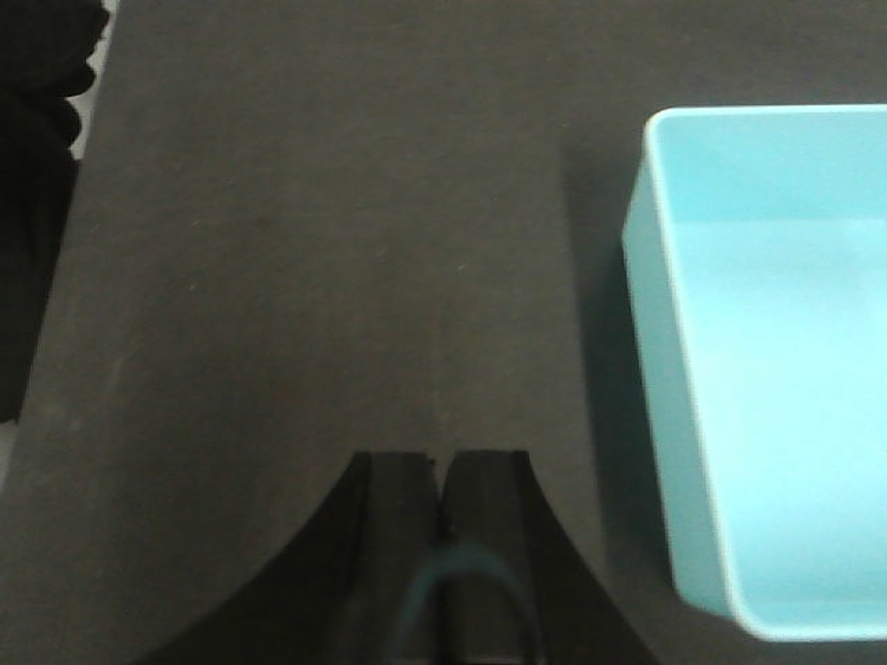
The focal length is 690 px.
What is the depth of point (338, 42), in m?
0.50
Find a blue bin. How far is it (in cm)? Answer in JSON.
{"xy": [756, 236], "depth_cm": 41.8}
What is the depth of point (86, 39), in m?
0.82
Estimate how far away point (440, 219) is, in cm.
44.0
